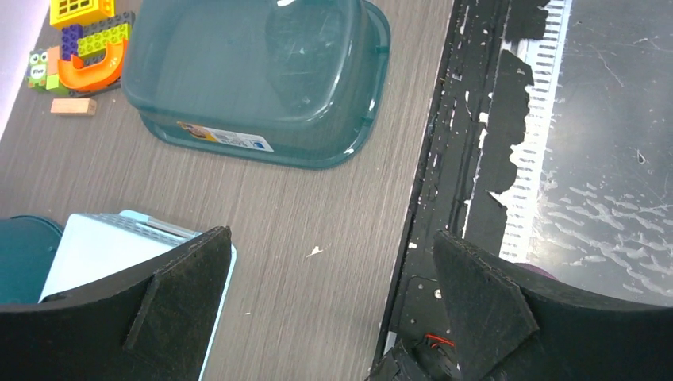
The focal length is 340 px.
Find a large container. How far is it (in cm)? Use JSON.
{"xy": [253, 75], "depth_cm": 39.9}
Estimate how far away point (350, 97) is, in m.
0.399
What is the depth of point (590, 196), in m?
0.372
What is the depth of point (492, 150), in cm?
40.3
